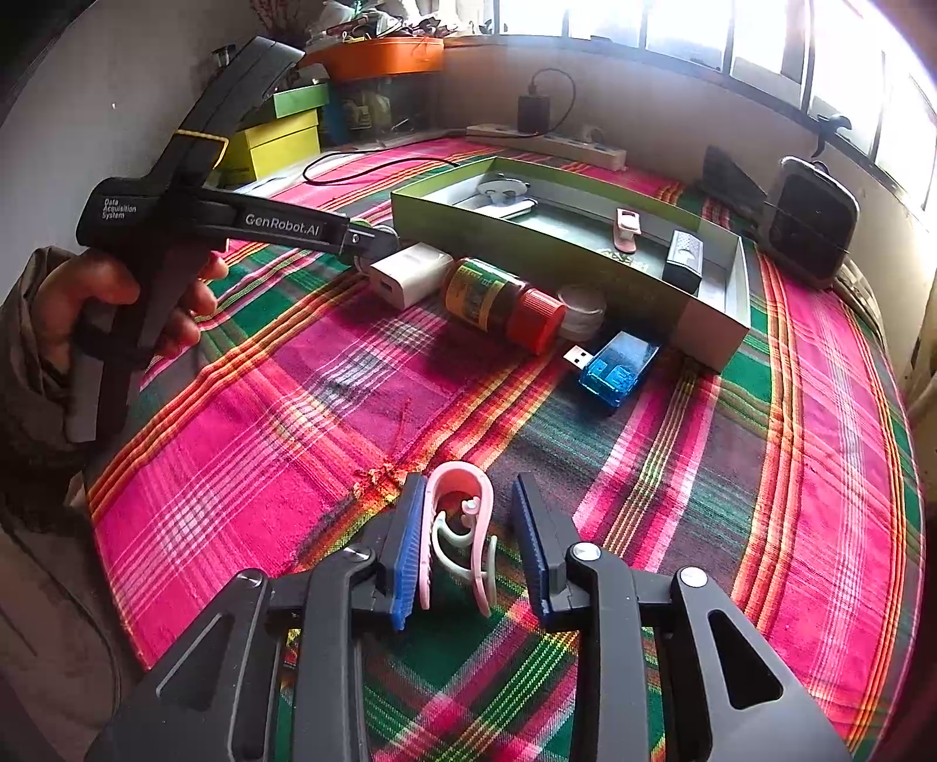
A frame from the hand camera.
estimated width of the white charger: 0.048 m
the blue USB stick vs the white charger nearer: the blue USB stick
